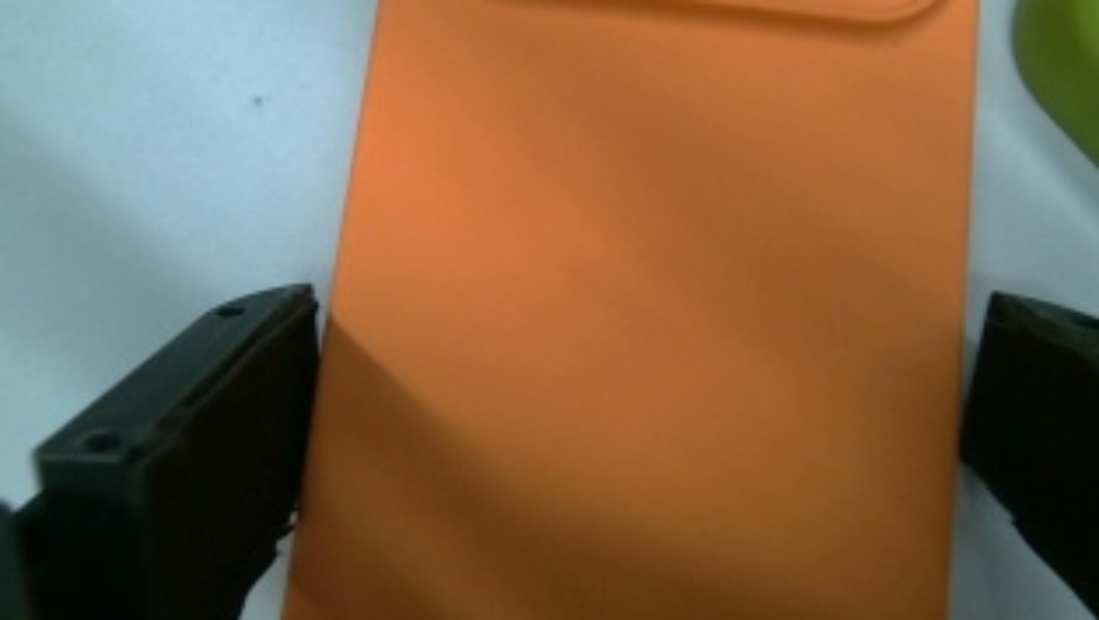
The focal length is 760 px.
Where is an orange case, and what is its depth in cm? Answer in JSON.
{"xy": [631, 478], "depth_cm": 7.9}
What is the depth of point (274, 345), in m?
0.07
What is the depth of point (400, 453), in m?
0.08
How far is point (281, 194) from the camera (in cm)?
10.3
